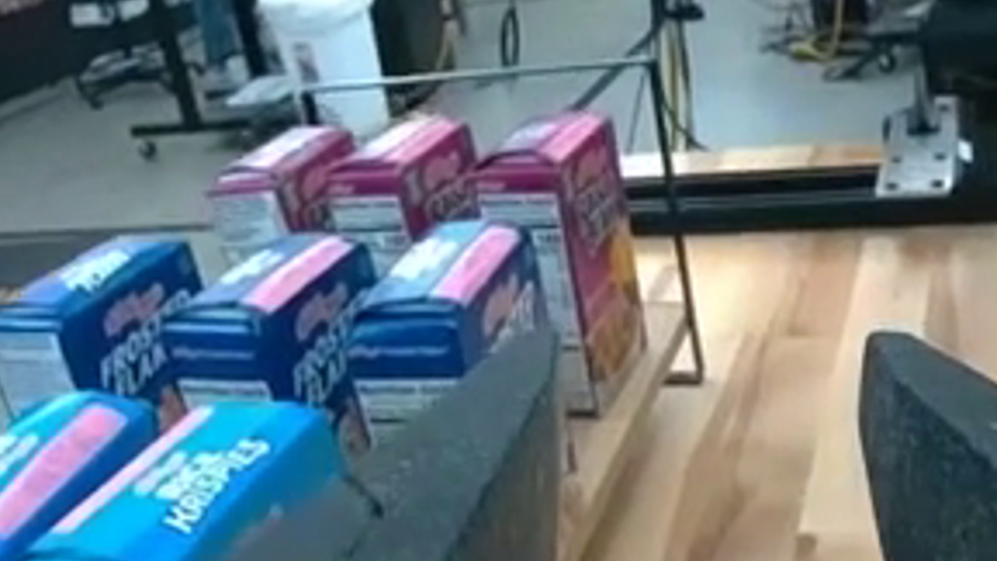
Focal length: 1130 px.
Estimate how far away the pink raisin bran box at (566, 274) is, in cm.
50.0
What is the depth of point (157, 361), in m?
0.426
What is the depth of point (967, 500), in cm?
8.0
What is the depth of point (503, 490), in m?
0.077
